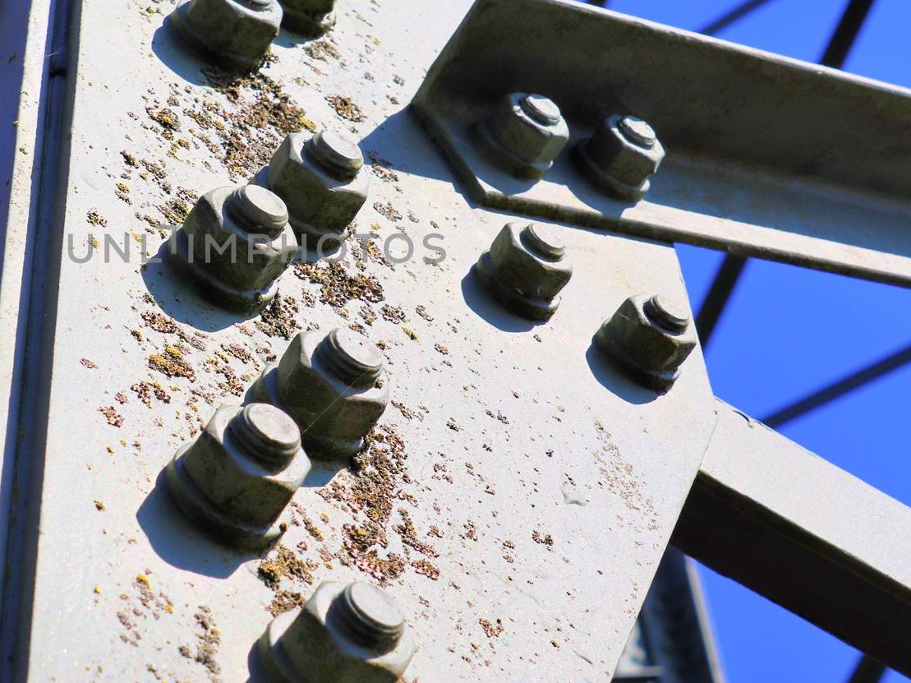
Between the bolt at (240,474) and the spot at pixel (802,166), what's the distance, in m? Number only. 0.239
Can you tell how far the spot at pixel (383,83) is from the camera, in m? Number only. 0.680
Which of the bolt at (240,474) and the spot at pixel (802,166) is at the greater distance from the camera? spot at pixel (802,166)
